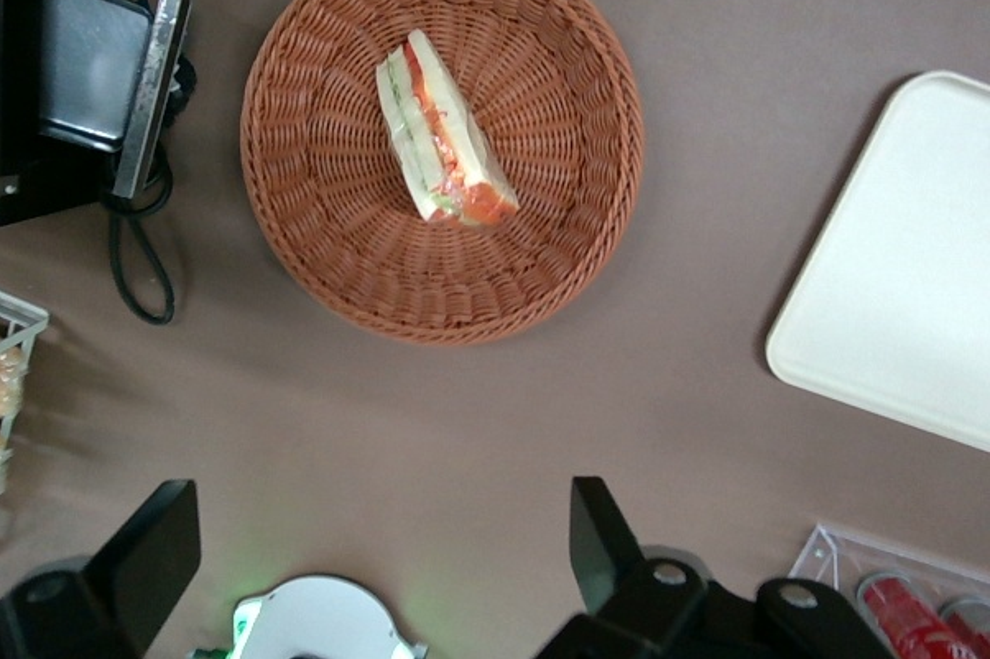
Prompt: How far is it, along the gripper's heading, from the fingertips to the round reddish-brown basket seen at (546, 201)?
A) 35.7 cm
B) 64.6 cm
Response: A) 35.7 cm

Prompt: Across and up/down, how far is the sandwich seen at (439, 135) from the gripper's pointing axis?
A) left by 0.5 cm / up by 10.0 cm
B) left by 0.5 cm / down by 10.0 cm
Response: A) left by 0.5 cm / up by 10.0 cm

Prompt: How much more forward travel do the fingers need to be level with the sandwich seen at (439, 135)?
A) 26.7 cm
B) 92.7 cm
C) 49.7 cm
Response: A) 26.7 cm

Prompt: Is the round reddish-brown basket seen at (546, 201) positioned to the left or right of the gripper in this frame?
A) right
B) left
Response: A) right

